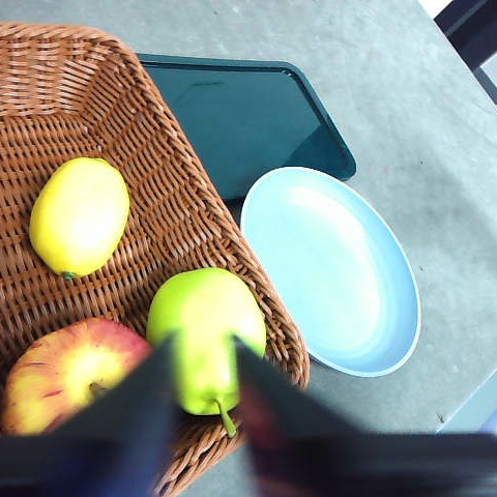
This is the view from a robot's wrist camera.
the flat black tray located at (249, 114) separation from fingertips ... 400 mm
the red apple separation from fingertips ... 111 mm
the lemon separation from fingertips ... 167 mm
the yellow-green fruit separation from fingertips ... 131 mm
the light blue plate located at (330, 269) separation from fingertips ... 337 mm
